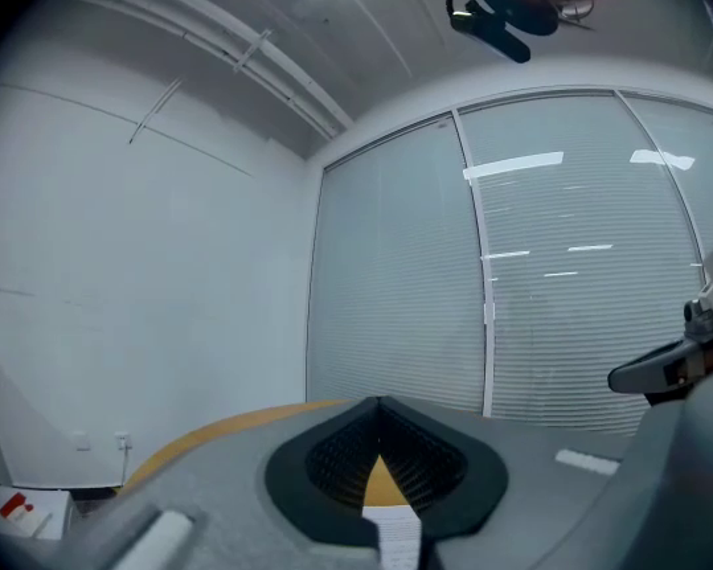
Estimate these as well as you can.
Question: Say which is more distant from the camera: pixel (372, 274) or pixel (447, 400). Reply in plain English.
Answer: Pixel (372, 274) is further.

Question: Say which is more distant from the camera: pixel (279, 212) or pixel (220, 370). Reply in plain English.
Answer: Pixel (279, 212) is further.

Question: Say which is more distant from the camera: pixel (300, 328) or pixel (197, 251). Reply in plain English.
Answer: Pixel (300, 328) is further.

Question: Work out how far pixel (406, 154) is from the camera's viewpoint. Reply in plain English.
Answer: Maybe 46.0 inches.

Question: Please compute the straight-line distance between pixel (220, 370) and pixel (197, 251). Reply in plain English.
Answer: About 28.6 inches.

